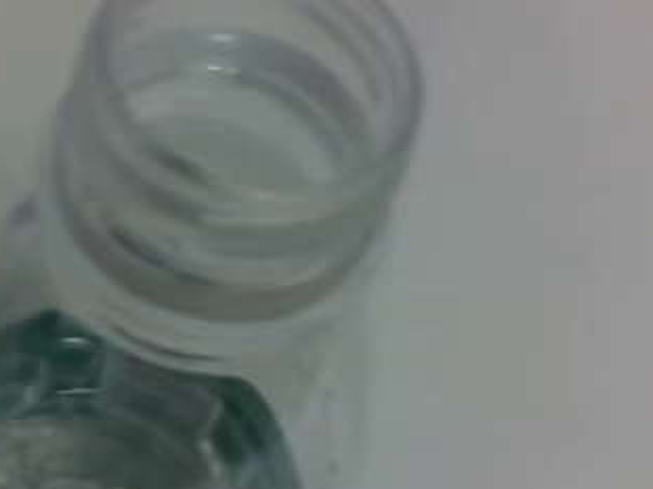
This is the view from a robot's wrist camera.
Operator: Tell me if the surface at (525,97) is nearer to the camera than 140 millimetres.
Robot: no
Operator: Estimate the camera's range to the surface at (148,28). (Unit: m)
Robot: 0.329
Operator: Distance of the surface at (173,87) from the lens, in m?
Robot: 0.319
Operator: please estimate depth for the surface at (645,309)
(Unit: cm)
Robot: 32.1
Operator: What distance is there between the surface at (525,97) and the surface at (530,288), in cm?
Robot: 6.4
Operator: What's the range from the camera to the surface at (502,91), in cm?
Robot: 35.3
